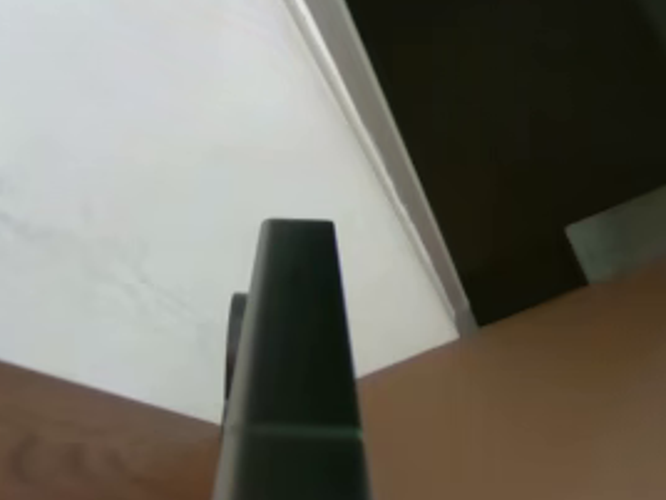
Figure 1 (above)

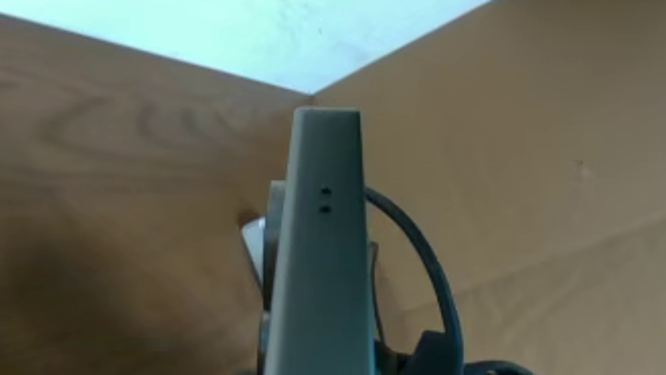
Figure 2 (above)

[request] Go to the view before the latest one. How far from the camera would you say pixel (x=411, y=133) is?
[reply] 0.638 m
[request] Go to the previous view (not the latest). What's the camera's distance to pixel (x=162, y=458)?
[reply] 0.910 m
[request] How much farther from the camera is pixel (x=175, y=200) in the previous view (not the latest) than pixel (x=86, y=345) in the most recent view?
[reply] 0.075 m
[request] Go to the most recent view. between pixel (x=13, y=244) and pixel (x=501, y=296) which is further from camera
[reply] Pixel (x=501, y=296)
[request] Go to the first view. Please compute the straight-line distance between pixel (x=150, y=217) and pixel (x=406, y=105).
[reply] 0.204 m
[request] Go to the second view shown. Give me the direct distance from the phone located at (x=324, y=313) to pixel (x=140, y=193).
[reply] 0.541 m
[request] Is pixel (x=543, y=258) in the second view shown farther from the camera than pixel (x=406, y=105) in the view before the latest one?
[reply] Yes
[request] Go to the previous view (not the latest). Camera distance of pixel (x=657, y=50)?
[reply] 0.675 m
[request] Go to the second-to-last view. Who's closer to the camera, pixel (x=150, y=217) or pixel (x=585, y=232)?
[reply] Pixel (x=150, y=217)
